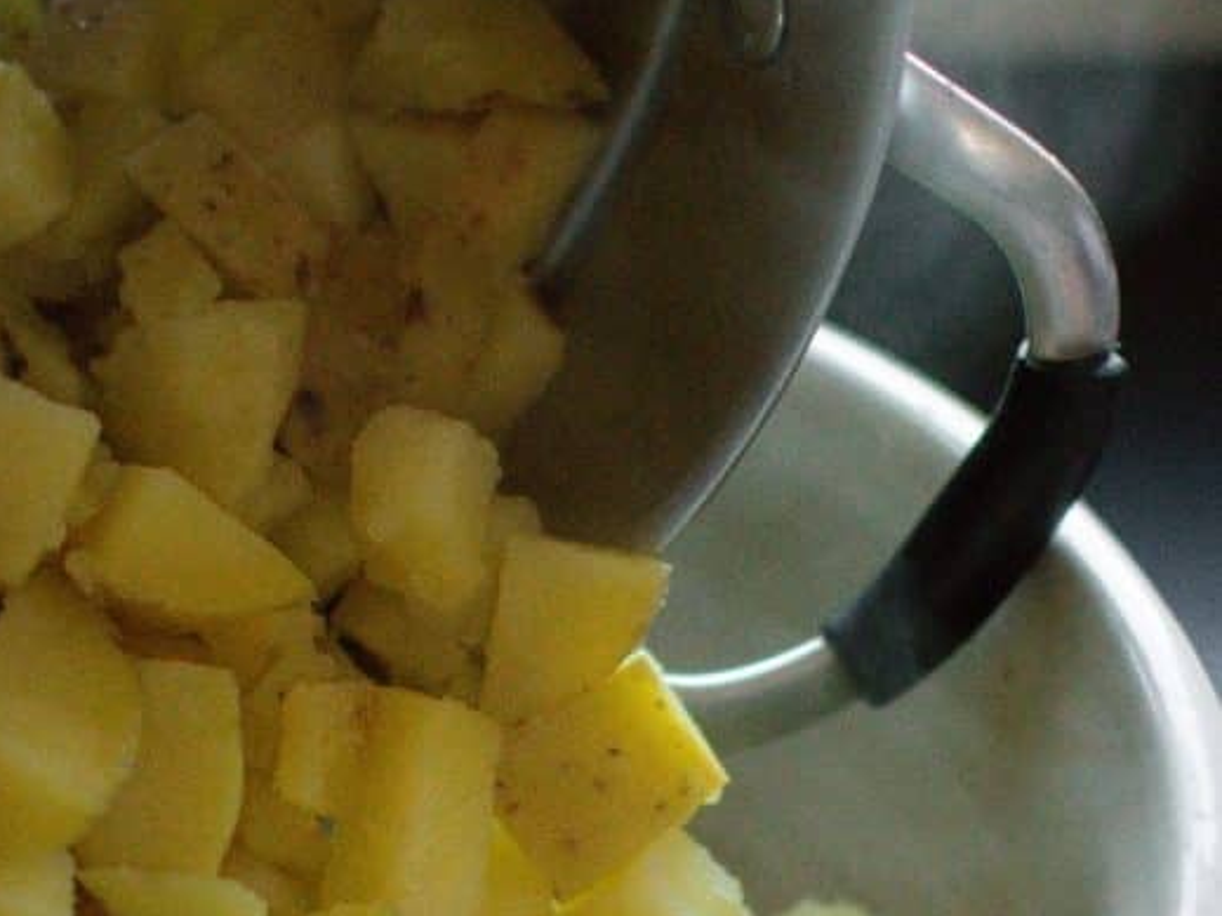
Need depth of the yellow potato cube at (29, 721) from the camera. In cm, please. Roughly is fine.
52

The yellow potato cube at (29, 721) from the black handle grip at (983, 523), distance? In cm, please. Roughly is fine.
15

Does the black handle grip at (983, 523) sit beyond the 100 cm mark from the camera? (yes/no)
no

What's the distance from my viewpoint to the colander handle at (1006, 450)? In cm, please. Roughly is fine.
56

